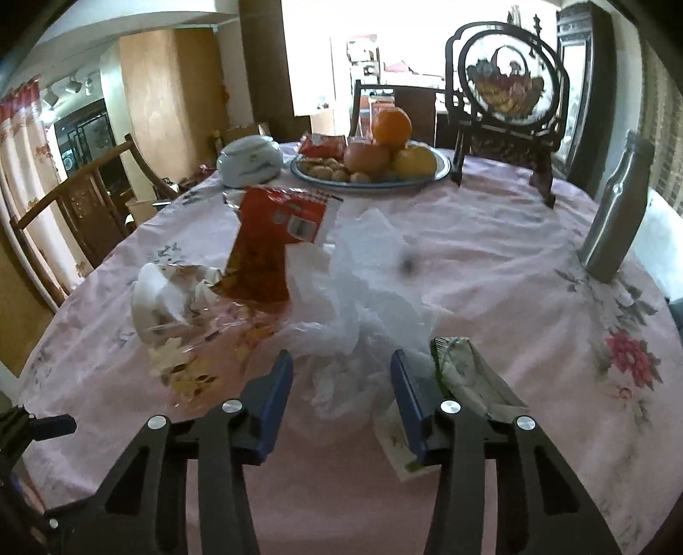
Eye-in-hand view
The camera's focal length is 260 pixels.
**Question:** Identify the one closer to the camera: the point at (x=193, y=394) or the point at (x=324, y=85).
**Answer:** point at (x=193, y=394)

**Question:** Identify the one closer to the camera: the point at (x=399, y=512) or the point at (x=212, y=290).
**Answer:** point at (x=399, y=512)

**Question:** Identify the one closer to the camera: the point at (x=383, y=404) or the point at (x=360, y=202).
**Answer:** point at (x=383, y=404)

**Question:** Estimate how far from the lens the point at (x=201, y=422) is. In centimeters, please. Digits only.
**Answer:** 6.5

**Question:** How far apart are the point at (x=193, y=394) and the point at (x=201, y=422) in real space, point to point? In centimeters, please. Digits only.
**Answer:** 7.6

